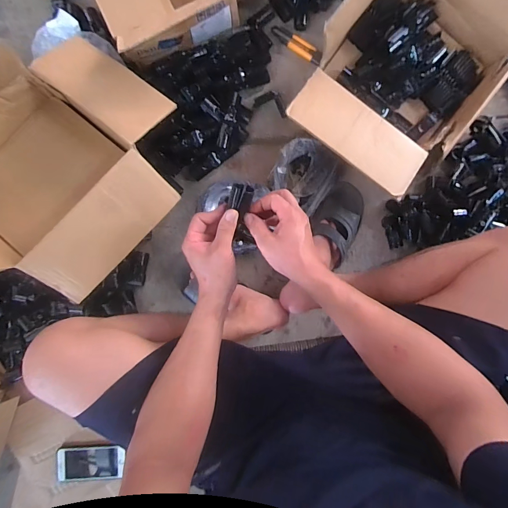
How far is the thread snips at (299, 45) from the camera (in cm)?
81.7
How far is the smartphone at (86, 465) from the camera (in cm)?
84.0
